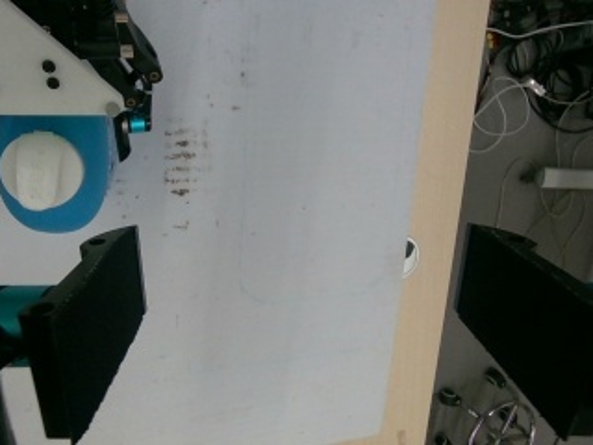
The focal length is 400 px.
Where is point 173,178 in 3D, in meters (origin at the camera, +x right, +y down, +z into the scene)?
(-0.116, -0.041, 0.369)

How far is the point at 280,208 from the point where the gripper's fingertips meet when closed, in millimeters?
307

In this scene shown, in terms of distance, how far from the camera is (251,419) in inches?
18.00

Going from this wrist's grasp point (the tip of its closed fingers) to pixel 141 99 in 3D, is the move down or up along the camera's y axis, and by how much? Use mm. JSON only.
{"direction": "up", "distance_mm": 77}

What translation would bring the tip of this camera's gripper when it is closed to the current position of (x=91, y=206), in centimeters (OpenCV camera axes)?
(-10.3, -1.4, 8.5)

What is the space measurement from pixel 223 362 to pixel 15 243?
0.23m

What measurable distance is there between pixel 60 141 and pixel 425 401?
58.8cm

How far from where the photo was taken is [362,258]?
1.547 feet

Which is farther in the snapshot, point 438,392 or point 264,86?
point 438,392

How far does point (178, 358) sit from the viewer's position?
1.335 ft

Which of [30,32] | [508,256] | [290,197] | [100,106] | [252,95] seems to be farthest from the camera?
[290,197]

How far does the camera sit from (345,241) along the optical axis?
0.46m

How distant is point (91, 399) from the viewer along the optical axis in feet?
0.24

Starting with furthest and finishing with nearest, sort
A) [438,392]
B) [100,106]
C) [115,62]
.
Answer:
[438,392], [115,62], [100,106]

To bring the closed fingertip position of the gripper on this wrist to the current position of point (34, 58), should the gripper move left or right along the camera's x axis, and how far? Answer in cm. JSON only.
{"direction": "left", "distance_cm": 9.8}

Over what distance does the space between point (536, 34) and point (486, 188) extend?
1.645 ft

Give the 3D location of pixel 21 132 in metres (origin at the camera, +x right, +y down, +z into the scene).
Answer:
(-0.124, -0.041, 0.169)

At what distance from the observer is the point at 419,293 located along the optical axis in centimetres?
54.5

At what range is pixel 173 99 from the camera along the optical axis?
355 mm

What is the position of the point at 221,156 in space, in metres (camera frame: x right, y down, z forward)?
(-0.073, -0.063, 0.383)

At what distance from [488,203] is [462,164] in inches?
40.88

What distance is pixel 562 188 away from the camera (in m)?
1.60

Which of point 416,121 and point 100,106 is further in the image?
point 416,121

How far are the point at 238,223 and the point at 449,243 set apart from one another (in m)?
0.30

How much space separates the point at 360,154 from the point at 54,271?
0.33 meters

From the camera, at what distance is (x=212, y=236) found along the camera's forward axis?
0.40 meters

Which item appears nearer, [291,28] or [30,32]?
[30,32]
